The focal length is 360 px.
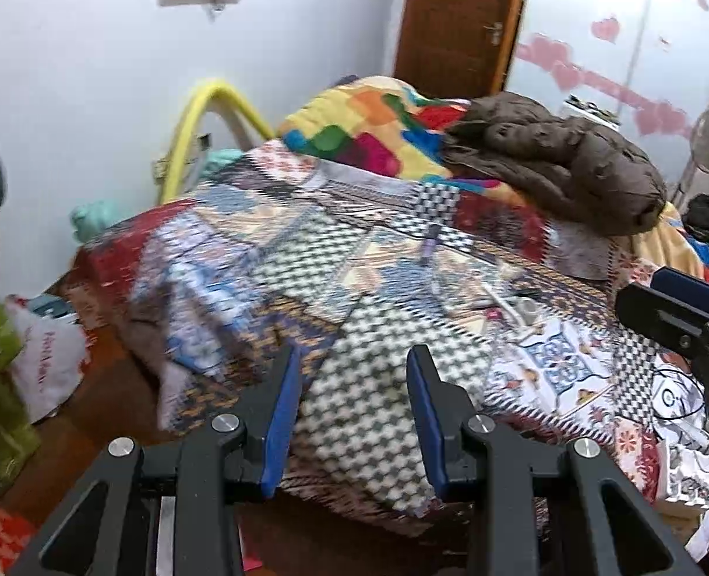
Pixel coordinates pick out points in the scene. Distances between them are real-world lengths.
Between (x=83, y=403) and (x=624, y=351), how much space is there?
126.5 centimetres

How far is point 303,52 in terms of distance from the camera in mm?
1639

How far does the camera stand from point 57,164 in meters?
0.756

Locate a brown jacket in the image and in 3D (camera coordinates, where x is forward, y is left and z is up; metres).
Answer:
[560, 159], at (0.615, -0.425, 0.259)

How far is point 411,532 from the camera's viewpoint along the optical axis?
410 mm

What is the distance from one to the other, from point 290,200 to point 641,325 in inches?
24.44

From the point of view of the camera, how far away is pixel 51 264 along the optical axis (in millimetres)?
862

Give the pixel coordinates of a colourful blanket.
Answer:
[373, 124]

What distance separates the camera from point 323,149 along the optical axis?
84.7 centimetres

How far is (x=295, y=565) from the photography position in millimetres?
568

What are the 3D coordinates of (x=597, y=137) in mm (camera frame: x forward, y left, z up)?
(556, -495, 297)

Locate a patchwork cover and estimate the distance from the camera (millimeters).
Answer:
(356, 415), 417 millimeters

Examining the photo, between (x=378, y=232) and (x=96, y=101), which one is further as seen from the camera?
(x=96, y=101)

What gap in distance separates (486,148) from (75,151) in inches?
47.39

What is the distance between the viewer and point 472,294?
0.523 metres

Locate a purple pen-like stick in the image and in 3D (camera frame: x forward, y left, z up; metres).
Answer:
(429, 246), at (0.578, -0.123, 0.068)

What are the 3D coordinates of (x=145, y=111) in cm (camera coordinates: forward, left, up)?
(98.8, 73.7, 60.7)

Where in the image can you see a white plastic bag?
(47, 357)

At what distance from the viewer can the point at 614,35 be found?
1.319 metres

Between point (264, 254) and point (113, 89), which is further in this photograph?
point (113, 89)

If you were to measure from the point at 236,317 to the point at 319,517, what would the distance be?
1.698 ft

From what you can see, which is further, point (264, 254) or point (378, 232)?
point (378, 232)
